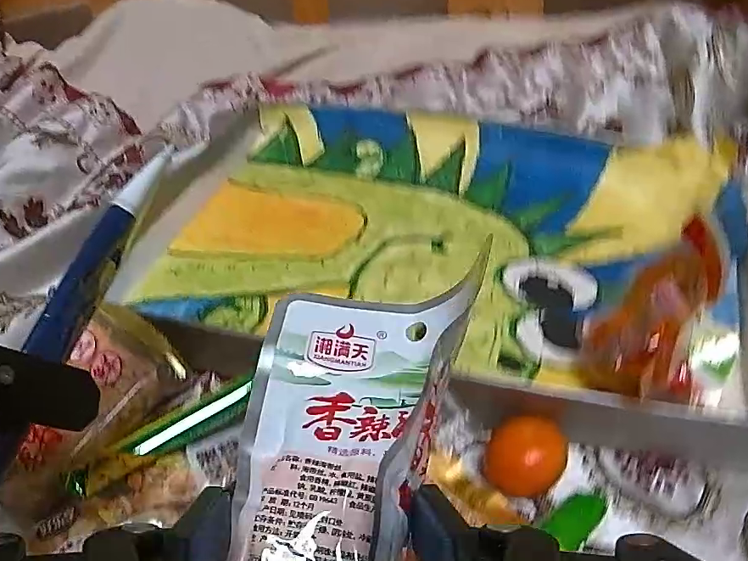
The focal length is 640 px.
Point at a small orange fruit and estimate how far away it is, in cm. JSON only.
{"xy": [528, 451], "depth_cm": 23.8}
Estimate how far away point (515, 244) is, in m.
0.372
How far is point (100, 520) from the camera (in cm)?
22.2
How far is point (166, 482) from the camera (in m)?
0.235
